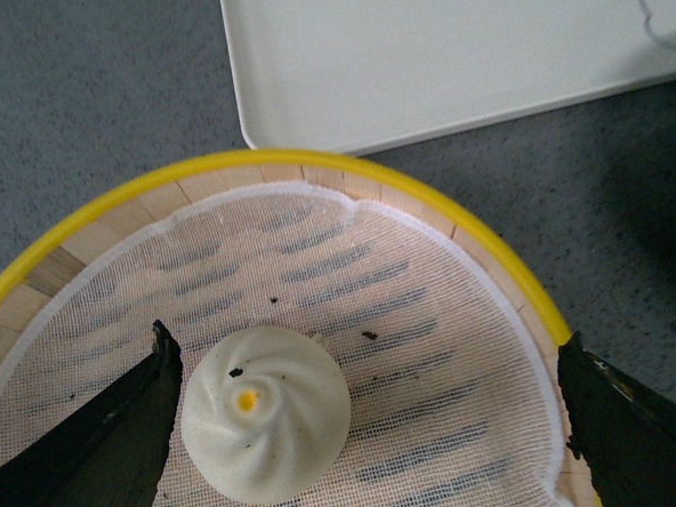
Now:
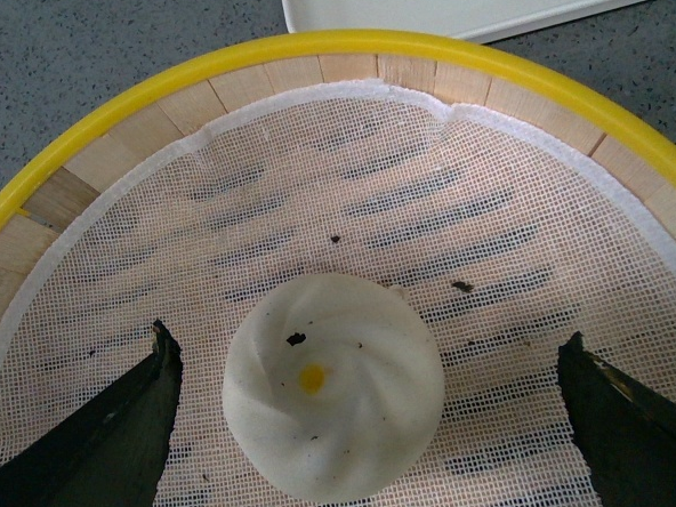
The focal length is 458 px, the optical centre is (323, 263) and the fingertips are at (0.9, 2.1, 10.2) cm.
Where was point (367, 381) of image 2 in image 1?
[287, 402]
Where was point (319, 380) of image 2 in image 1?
[251, 402]
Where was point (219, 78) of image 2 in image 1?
[185, 179]
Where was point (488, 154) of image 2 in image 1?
[387, 235]
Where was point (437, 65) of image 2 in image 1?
[344, 173]
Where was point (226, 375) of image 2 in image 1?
[185, 405]
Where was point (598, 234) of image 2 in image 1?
[464, 294]
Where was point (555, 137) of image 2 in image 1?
[428, 225]
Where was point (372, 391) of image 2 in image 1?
[291, 410]
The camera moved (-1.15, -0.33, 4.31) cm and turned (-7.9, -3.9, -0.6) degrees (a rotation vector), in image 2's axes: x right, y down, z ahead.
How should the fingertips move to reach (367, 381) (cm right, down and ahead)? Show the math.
Same point in image 1: (287, 402)
Lens distortion: small
With the camera's turn undone = (287, 402) rotated by (7.9, 3.9, 0.6) degrees = (318, 335)
Shift in x = 318 - 367 = -49 px
Pixels from centre = 318 - 323 = -5 px
Depth = (focal length · move right - pixels from centre · move ahead) / shift = (458 · (-1.15) - (-5) · 4.31) / (-49) = (-526.7 - (-21.55)) / (-49) = -505.15 / (-49) = 10.3 cm
Right of the camera = (x - centre x) · depth / focal length = (367 - 323) · 10.3 / 458 = 1.0 cm
Down from the camera = (y - centre y) · depth / focal length = (381 - 263) · 10.3 / 458 = 2.7 cm
From the fingertips = (right, down, depth) - fingertips = (1.0, 2.7, 10.3) - (0.9, 2.1, 10.2) = (0.1, 0.6, 0.1) cm
If I closed now, would that point be between the fingertips? yes
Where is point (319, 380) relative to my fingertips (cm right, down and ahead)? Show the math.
Same point in image 1: (251, 402)
Lens distortion: small
With the camera's turn undone = (251, 402) rotated by (7.9, 3.9, 0.6) degrees = (283, 334)
Shift in y = 334 - 380 = -46 px
Pixels from centre = 334 - 263 = 71 px
Depth = (focal length · move down - pixels from centre · move ahead) / shift = (458 · (-0.33) - 71 · 4.31) / (-46) = (-151.14 - 306.01) / (-46) = -457.15 / (-46) = 9.9 cm
Right of the camera = (x - centre x) · depth / focal length = (319 - 323) · 9.9 / 458 = -0.1 cm
Down from the camera = (y - centre y) · depth / focal length = (380 - 263) · 9.9 / 458 = 2.5 cm
From the fingertips = (right, down, depth) - fingertips = (-0.1, 2.5, 9.9) - (0.9, 2.1, 10.2) = (-1.0, 0.4, -0.3) cm
If I closed now, would that point be between the fingertips? yes
